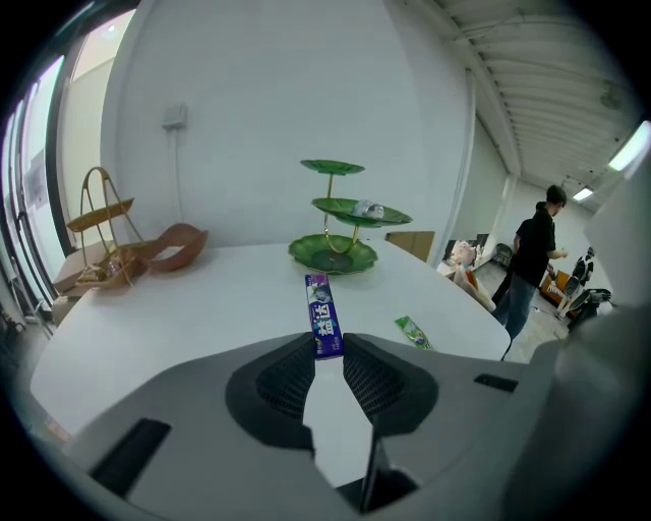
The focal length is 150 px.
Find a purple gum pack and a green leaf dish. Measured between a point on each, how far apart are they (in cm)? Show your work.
Purple gum pack: at (323, 323), depth ≈ 11.7 cm
Green leaf dish: at (310, 250), depth ≈ 47.2 cm
Gap in the image plane ≈ 9.0 cm
Depth gap = 47.2 − 11.7 = 35.5 cm
Total distance = √(gap in the image plane² + depth gap²) = √(9.0² + 35.5²) = 36.6 cm
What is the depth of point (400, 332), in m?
0.253
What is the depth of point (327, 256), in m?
0.457
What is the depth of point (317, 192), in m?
0.657
